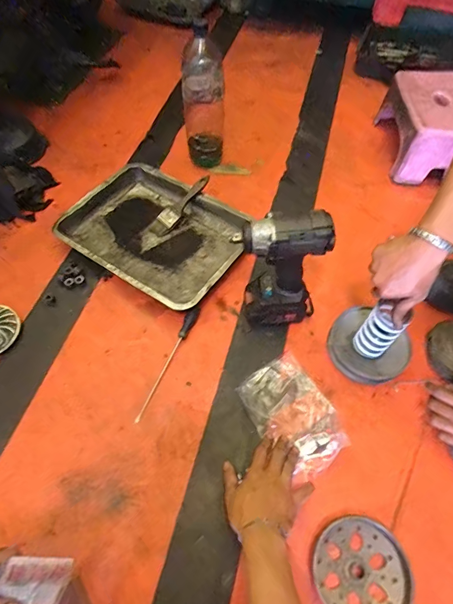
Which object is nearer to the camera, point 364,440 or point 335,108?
point 364,440

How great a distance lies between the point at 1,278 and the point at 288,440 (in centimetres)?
70.4

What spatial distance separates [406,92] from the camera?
943 millimetres

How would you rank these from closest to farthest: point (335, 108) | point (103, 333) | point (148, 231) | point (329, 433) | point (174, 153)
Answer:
point (329, 433) → point (103, 333) → point (148, 231) → point (174, 153) → point (335, 108)

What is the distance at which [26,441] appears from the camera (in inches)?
24.72

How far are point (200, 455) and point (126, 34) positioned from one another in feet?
4.93

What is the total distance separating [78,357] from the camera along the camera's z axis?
708mm

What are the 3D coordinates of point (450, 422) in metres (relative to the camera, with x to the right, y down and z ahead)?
(0.347, 0.187, 0.574)

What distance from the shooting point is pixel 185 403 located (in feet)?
2.17

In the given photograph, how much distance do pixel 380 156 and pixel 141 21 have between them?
113.0cm

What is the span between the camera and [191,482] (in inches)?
23.35

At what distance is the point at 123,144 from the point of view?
128.9 cm

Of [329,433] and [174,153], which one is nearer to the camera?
[329,433]

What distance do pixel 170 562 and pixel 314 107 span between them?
123.9 centimetres

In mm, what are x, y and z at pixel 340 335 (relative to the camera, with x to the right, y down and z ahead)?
(220, 65, 714)

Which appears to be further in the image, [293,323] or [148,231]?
[148,231]

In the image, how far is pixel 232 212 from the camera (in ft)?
2.83

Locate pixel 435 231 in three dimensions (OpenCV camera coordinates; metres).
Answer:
(0.283, -0.096, 0.503)

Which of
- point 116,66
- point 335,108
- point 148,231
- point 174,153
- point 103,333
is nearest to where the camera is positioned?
point 103,333

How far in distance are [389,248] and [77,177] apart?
3.264ft

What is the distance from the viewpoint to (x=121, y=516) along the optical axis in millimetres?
567

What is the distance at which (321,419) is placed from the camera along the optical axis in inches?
25.04

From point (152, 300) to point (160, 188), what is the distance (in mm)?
331
